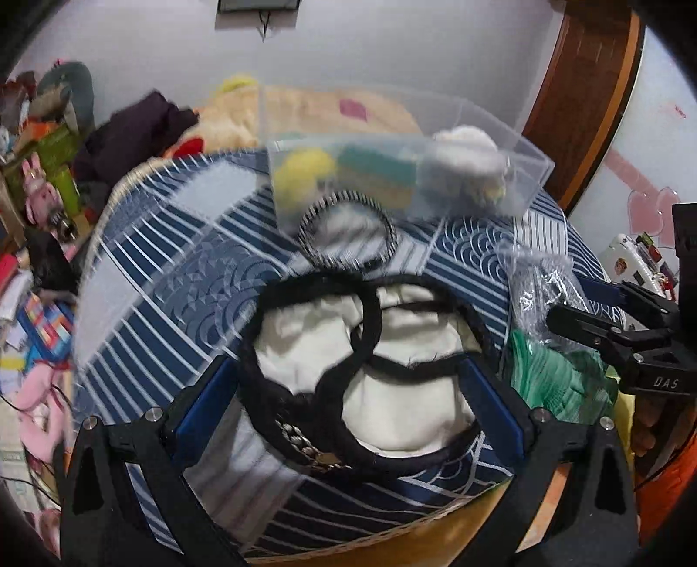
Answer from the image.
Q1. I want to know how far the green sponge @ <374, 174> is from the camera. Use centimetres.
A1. I'd say 16.0cm.

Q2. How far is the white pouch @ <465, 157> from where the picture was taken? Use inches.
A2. Somewhere near 6.4in.

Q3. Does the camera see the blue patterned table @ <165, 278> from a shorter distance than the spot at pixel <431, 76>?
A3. Yes

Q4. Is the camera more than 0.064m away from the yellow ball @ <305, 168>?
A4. Yes

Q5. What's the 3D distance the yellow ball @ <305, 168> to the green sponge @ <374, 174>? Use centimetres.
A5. About 4.5cm, straight-line.

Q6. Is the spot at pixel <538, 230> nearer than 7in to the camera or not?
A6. No

